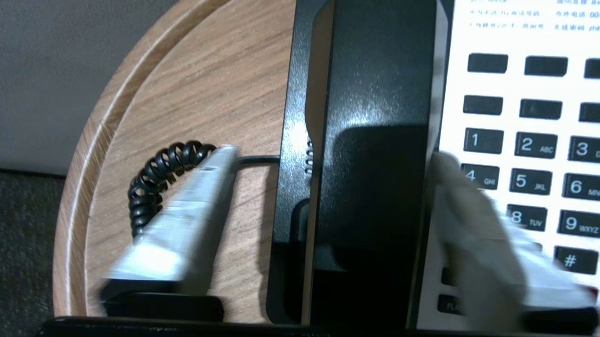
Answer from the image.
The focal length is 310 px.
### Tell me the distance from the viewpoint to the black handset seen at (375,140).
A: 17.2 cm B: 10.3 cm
B

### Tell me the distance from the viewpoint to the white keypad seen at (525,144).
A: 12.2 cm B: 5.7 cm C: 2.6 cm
A

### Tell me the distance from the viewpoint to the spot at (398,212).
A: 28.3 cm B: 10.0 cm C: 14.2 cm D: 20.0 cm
B

